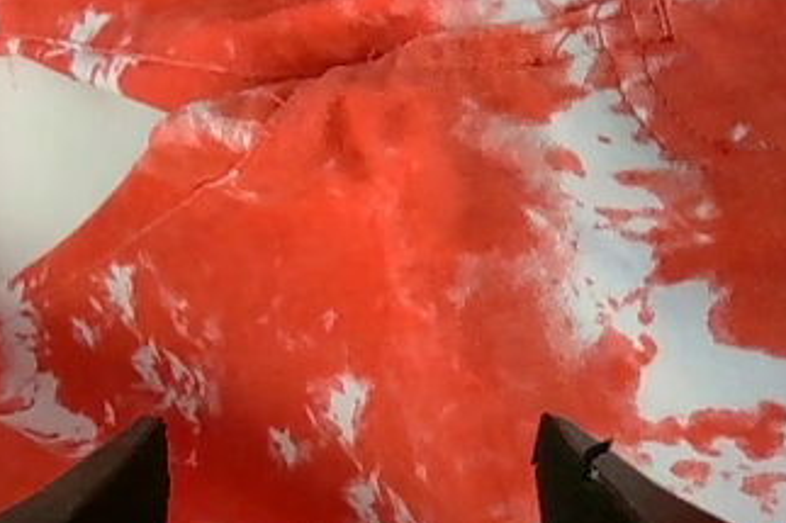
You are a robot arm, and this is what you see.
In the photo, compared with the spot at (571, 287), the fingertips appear lower.
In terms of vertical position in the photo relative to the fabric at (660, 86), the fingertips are further down.
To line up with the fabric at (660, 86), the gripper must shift right.
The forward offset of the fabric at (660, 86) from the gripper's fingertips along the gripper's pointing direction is 73 mm.
